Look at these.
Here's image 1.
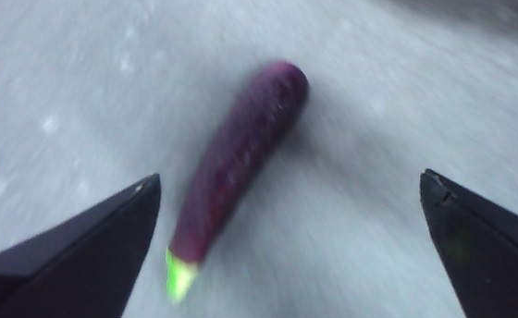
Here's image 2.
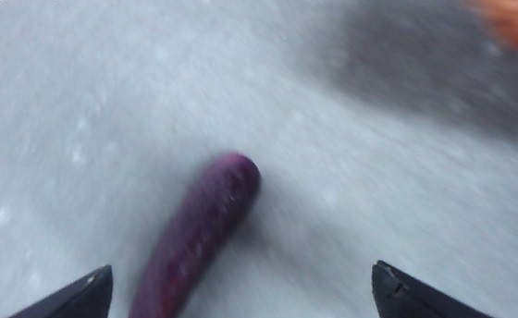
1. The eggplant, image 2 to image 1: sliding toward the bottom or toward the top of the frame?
toward the top
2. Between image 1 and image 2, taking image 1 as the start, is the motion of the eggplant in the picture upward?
no
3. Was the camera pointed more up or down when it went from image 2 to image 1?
down
